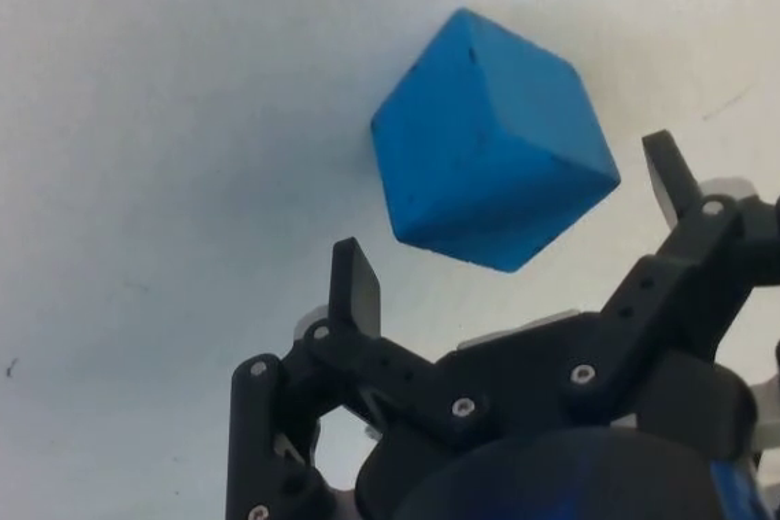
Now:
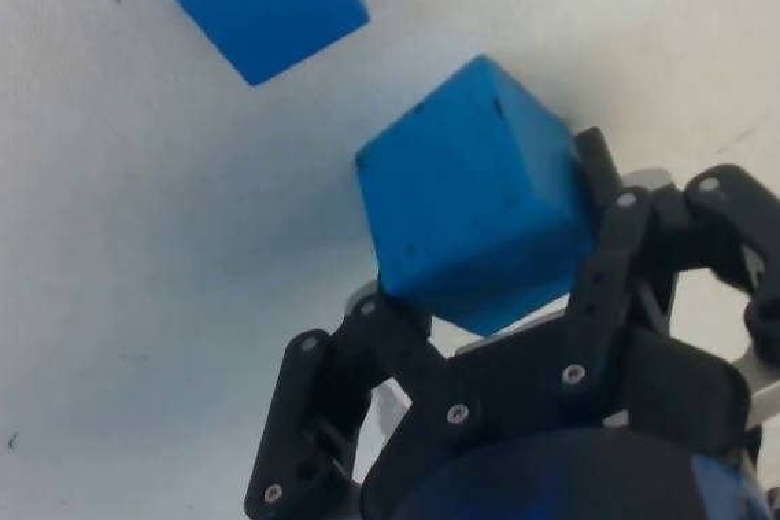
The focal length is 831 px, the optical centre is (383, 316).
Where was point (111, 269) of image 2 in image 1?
[121, 190]
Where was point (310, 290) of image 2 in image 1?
[310, 231]
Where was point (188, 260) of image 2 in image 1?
[196, 187]
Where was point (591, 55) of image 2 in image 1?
[593, 4]
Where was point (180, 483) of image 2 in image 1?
[168, 433]
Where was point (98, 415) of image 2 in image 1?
[94, 349]
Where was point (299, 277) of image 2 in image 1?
[301, 216]
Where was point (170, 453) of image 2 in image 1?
[161, 398]
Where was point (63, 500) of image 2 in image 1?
[52, 441]
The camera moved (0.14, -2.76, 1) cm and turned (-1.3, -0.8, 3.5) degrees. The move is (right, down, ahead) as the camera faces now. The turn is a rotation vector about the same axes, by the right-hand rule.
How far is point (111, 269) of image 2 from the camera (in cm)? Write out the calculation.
Match in image 1: (121, 190)
Lens distortion: small
With the camera's turn undone = (121, 190) rotated by (1.3, 0.8, -3.5) degrees = (125, 187)
Shift in y = 187 - 269 = -82 px
Pixels from centre = 187 - 316 = -129 px
Depth = (focal length × move down - pixels from centre × move ahead) / shift = (831 × (-2.76) - (-129) × 1) / (-82) = (-2293.56 - (-129)) / (-82) = -2164.56 / (-82) = 26.4 cm
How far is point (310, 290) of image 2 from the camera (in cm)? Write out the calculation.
Match in image 1: (310, 231)
Lens distortion: small
With the camera's turn undone = (310, 231) rotated by (1.3, 0.8, -3.5) degrees = (316, 216)
Shift in y = 216 - 290 = -74 px
Pixels from centre = 216 - 316 = -100 px
Depth = (focal length × move down - pixels from centre × move ahead) / shift = (831 × (-2.76) - (-100) × 1) / (-74) = (-2293.56 - (-100)) / (-74) = -2193.56 / (-74) = 29.6 cm
